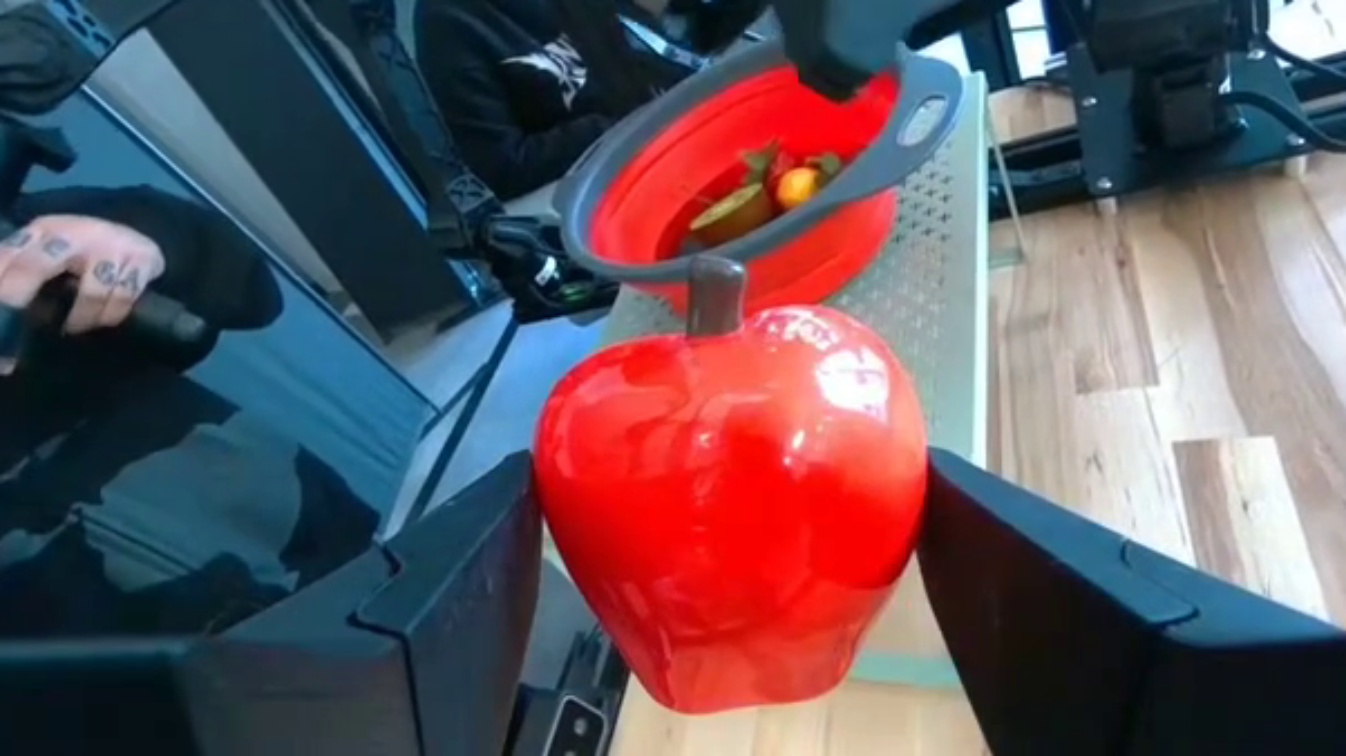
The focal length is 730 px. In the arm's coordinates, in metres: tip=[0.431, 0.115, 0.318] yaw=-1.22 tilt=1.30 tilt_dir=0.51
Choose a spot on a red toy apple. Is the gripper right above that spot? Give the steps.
Red toy apple: at (732, 455)
Spot straight below the gripper: (739, 476)
Offset right in the image ≈ 0.008 m
Offset up in the image ≈ -0.016 m (as if seen from straight overhead; perspective puts the point's pixel above the landing spot)
Image right, in the arm's axes = (cos(yaw), sin(yaw)) = (cos(-1.22), sin(-1.22)) = (0.344, -0.939)
Image up, in the arm's axes = (-sin(yaw), cos(yaw)) = (0.939, 0.344)
Move = offset right · image right + offset up · image up = 0.008 · (0.344, -0.939) + (-0.016) · (0.939, 0.344) = (-0.012, -0.013) m
Goal = tip + move = (0.431, 0.115) + (-0.012, -0.013) = (0.419, 0.102) m
Length of the move = √((-0.012)² + (-0.013)²) = 0.018 m
Lined up (within 0.02 m)? 0.018 < 0.02, so yes
